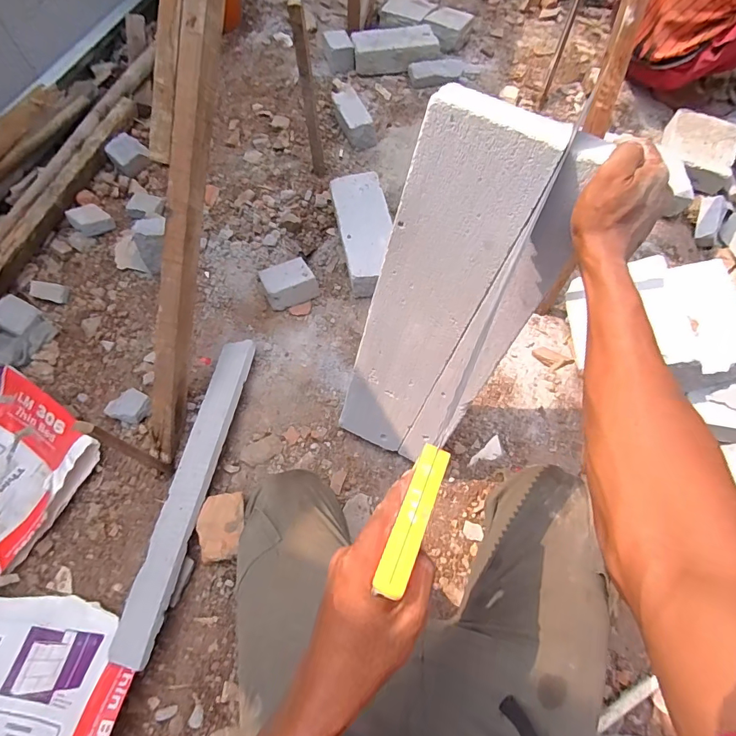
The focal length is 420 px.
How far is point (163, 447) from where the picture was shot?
32.50 inches

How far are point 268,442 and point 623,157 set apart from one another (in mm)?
732

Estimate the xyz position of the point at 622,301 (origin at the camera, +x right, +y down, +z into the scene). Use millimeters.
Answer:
(215, -57, 357)

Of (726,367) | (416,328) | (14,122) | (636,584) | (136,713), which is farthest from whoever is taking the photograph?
(14,122)

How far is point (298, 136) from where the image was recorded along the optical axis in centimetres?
125.4

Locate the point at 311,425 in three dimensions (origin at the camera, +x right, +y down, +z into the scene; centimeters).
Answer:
(-11.7, 11.9, 87.4)

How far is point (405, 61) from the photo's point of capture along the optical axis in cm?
135.3

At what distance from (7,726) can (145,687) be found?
0.190 meters

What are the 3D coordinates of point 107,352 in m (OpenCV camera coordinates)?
(-0.587, -0.034, 0.952)

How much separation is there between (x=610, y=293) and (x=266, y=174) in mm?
1072

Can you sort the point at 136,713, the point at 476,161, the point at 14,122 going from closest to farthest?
the point at 476,161
the point at 136,713
the point at 14,122

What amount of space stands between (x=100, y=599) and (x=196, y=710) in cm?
25.3

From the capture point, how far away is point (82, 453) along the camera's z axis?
0.811m

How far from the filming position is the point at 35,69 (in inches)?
49.29

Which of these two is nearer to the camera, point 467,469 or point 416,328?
point 416,328

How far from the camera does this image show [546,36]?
1494 millimetres

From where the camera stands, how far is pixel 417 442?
2.540 ft

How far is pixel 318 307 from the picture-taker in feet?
3.283

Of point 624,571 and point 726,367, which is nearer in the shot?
point 624,571

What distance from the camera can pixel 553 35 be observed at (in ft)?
4.900

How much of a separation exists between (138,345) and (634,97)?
66.64 inches

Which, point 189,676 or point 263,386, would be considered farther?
point 263,386

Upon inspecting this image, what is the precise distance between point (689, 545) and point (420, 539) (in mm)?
163
